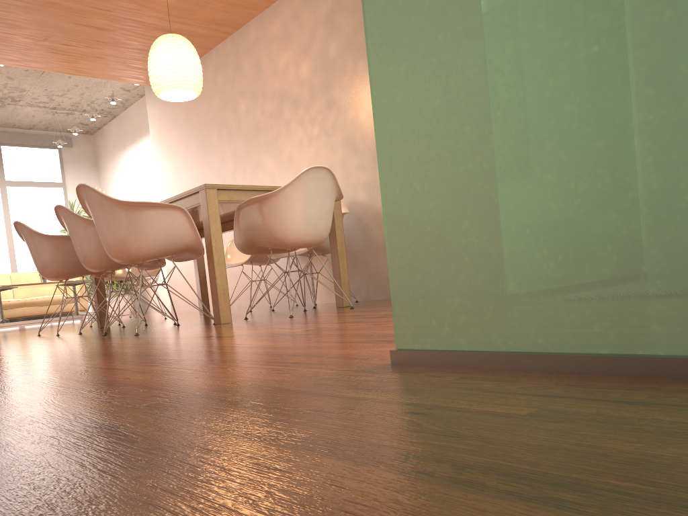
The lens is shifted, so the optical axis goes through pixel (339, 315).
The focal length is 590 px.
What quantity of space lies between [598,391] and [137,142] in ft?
33.1

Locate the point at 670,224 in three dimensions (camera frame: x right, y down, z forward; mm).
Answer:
(429, -119, 768)

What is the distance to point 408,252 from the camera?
43.9 inches

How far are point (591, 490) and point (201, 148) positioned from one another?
6.86 metres

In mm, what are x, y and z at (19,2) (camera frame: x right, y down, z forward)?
(-2695, -2636, 4990)

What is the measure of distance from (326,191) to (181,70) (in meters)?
1.81

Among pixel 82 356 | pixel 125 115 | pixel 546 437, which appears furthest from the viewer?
pixel 125 115

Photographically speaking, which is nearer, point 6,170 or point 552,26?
point 552,26

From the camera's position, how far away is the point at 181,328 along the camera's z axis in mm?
3492

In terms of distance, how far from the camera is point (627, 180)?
2.63ft

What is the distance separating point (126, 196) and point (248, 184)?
5020 mm

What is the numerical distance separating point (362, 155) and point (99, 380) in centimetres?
382

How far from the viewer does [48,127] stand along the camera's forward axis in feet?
34.0

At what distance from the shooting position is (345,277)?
4.07 meters

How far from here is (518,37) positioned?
0.90 metres

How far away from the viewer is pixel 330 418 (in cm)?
75

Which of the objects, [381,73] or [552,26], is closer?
[552,26]

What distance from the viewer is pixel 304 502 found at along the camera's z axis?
468 millimetres

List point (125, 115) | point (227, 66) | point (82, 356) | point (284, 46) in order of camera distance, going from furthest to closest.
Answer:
point (125, 115)
point (227, 66)
point (284, 46)
point (82, 356)

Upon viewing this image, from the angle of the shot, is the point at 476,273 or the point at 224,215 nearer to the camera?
the point at 476,273

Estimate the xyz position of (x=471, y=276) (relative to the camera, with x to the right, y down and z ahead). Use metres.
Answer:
(0.23, -0.07, 1.01)

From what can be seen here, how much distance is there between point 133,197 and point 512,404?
404 inches

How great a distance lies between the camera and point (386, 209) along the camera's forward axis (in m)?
1.14
